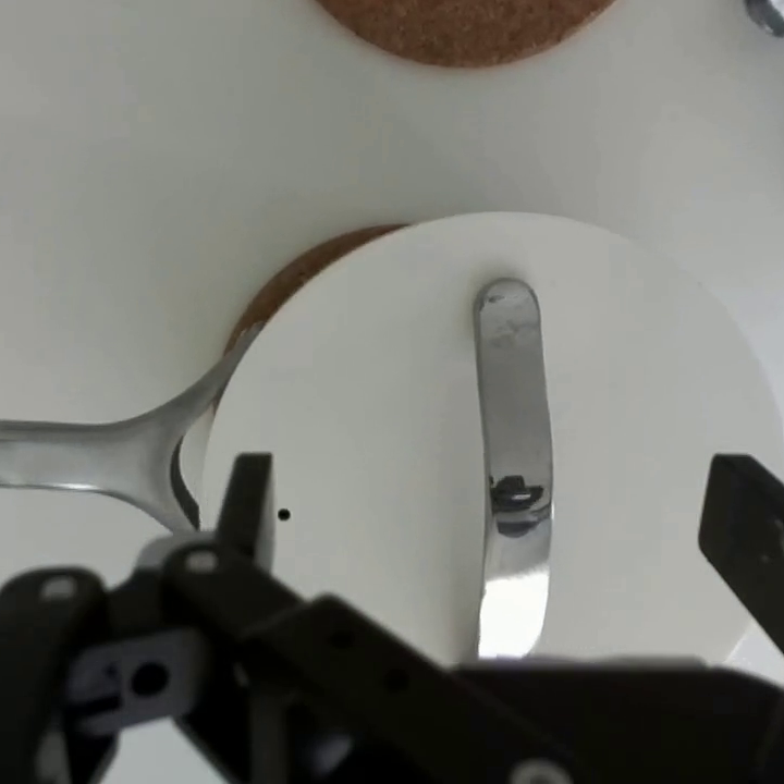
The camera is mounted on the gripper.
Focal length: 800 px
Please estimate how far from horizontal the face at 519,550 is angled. 6 degrees.
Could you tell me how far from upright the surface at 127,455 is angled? 75 degrees.
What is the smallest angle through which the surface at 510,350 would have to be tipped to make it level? 21 degrees.
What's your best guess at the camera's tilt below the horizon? 79 degrees.
